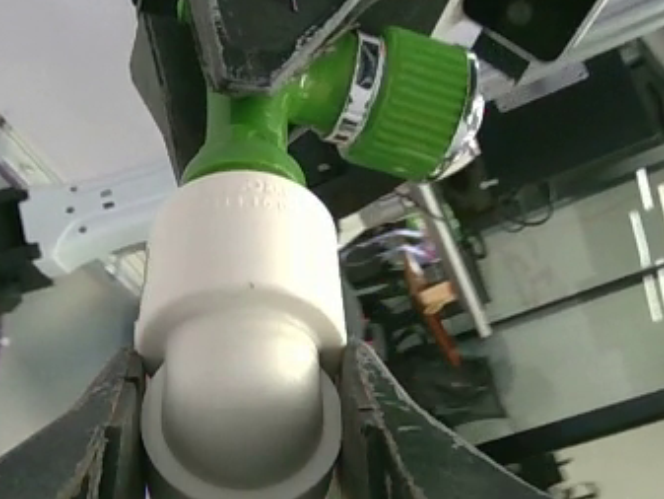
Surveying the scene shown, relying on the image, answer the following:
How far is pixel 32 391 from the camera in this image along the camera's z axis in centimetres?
73.9

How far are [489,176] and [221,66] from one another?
2.962ft

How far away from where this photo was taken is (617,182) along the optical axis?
487.0 cm

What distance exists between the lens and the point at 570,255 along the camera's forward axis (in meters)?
4.743

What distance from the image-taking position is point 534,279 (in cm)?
476.2

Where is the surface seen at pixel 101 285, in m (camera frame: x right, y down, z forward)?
(-0.288, 0.044, 0.941)

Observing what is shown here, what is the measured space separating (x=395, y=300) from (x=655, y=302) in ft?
5.116

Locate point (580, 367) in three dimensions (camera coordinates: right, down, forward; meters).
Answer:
(1.373, 0.660, 4.441)

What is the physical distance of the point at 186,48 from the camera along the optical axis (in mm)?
214

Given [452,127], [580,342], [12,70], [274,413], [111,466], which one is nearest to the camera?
[111,466]

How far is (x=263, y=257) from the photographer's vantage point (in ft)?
0.415

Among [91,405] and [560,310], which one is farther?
[560,310]

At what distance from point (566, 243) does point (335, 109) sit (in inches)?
189.07

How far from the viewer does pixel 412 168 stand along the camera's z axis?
0.665 ft

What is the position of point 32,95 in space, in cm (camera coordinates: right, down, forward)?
(-34.2, -17.5, 85.1)

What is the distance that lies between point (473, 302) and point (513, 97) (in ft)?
1.013

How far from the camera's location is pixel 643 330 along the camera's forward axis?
14.517 feet

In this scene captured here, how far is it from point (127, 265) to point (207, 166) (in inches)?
35.71

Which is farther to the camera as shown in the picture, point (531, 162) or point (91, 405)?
point (531, 162)

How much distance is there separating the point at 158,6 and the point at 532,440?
4.329 metres

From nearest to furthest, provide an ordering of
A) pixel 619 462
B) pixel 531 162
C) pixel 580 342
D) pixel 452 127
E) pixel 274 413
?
pixel 274 413 → pixel 452 127 → pixel 531 162 → pixel 619 462 → pixel 580 342

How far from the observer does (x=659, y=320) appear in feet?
14.490

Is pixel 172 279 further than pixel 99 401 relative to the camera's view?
Yes
